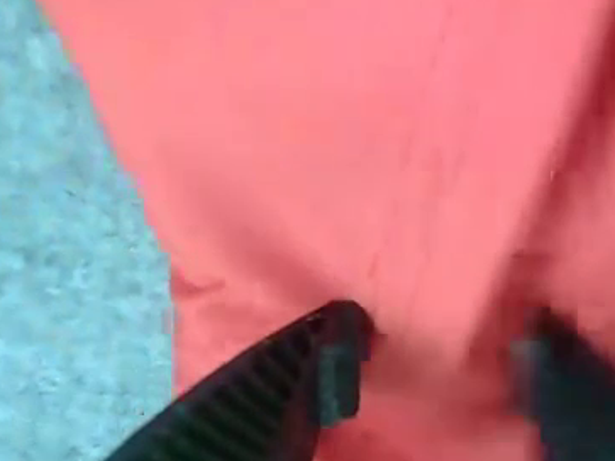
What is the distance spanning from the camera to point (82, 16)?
0.118m

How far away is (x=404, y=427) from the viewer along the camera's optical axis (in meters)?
0.146

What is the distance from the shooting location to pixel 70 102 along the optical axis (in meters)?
0.127

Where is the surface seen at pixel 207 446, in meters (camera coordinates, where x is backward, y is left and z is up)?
(-0.099, 0.012, -0.027)

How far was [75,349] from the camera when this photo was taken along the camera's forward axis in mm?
155

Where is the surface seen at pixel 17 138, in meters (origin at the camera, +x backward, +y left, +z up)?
(-0.133, 0.047, 0.015)

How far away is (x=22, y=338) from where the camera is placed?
15.6 cm

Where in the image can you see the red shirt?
(353,46)

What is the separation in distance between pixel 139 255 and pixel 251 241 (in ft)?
0.069

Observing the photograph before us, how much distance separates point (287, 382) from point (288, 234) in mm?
29

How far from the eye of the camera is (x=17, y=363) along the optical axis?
6.26 inches

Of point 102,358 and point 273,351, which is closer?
point 273,351

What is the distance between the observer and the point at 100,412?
6.38 inches

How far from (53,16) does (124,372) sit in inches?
2.74

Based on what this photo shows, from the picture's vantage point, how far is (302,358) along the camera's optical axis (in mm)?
118

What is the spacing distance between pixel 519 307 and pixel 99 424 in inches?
3.50

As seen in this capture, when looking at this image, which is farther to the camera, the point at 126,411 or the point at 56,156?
the point at 126,411
